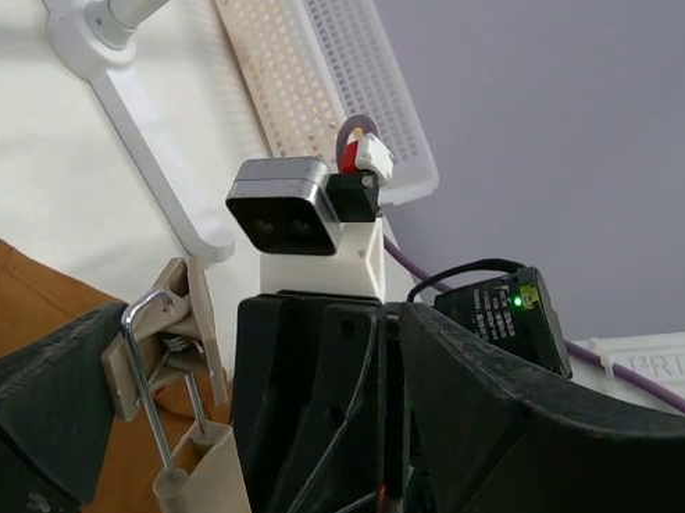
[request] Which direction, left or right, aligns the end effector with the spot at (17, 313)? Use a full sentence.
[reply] Relative to the end effector, the spot at (17, 313) falls on the left.
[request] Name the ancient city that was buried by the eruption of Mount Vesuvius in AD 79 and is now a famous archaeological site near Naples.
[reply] Pompeii
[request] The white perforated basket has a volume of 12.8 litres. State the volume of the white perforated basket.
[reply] 12.8 litres
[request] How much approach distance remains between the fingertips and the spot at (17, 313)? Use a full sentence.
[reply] The forward offset of the spot at (17, 313) from the gripper's fingertips along the gripper's pointing direction is 0.075m.
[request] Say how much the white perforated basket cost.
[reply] The photo can't tell me that.
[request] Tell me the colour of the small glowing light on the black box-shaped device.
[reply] The small glowing light is green.
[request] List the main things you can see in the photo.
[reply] I can see black gripper fingers, a beige clip with a metal wire loop, a small silver and black sensor, a black device with a light, a purple cable and a white perforated basket.
